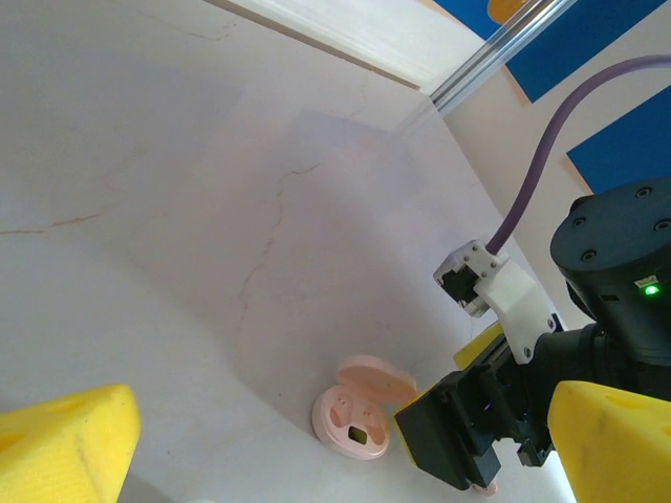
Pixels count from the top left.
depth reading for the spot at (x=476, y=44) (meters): 0.746
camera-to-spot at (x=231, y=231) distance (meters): 0.308
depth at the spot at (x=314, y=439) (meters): 0.265
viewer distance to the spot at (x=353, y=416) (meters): 0.271
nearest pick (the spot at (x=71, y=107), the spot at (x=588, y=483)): spot at (x=588, y=483)
